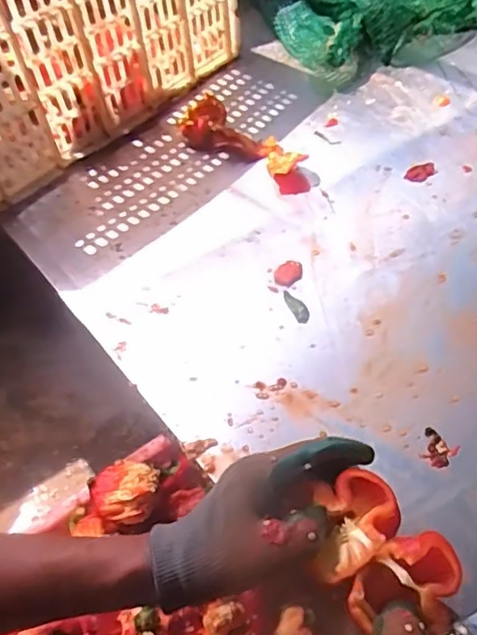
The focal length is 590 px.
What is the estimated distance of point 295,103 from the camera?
34.90 inches

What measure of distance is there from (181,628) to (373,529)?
288 mm

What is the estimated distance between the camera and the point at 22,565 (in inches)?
15.47

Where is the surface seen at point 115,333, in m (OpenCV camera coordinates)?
(-0.124, 0.019, 0.638)

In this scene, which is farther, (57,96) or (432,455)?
(57,96)

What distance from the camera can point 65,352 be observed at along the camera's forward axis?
1.094m

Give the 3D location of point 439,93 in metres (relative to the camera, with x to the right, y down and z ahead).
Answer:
(0.297, -0.326, 0.869)

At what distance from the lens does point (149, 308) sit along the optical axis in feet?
2.145

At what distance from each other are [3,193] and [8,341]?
43.9 cm

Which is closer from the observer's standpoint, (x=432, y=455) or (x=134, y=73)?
(x=432, y=455)

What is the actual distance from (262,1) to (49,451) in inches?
32.75

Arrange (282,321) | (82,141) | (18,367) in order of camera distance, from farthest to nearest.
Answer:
1. (18,367)
2. (82,141)
3. (282,321)

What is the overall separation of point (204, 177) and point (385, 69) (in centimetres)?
35.9

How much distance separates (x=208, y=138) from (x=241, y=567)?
599 mm

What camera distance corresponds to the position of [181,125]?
2.794ft

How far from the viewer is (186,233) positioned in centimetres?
73.0

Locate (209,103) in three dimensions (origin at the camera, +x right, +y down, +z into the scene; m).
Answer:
(-0.034, -0.288, 0.854)

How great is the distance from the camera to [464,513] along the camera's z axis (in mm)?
467

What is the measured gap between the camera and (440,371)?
563mm

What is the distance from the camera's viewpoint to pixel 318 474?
421 millimetres

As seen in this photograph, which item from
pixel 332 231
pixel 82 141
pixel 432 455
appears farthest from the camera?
pixel 82 141

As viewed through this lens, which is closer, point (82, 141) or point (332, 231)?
point (332, 231)

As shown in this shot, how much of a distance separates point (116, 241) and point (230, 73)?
373 mm
